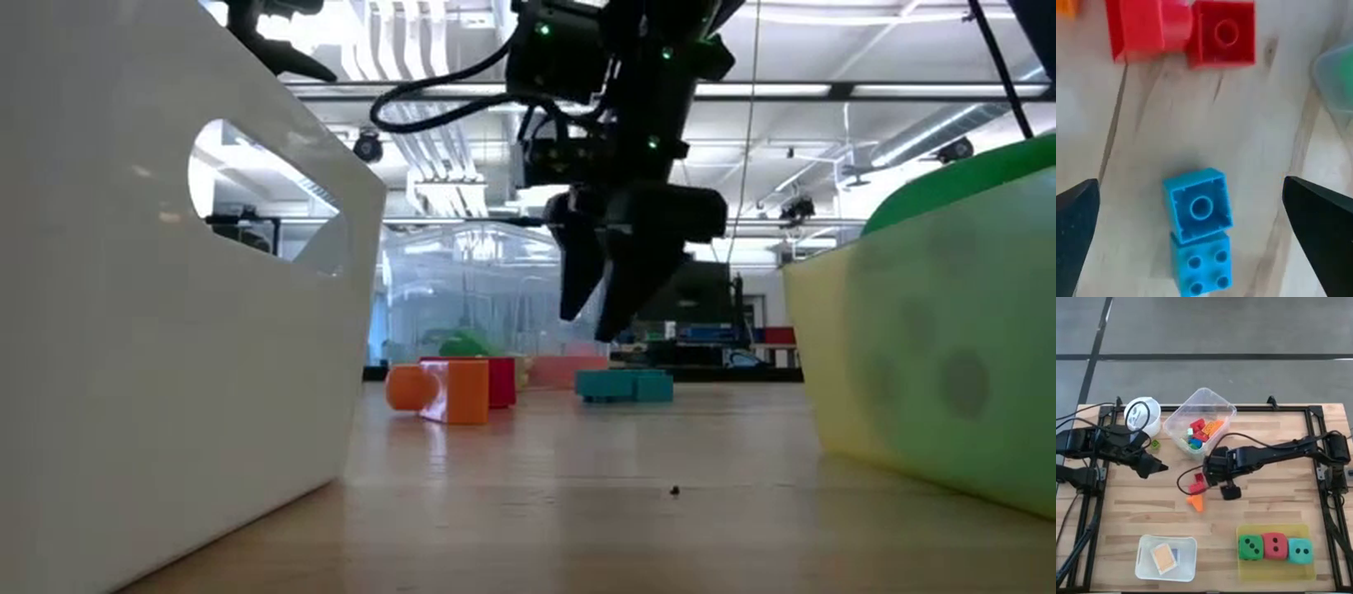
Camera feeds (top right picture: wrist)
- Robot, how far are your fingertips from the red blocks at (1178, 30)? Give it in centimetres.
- 7.8 cm
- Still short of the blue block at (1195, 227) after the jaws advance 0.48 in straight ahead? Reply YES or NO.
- YES
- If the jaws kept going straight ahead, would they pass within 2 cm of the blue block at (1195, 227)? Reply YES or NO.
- NO
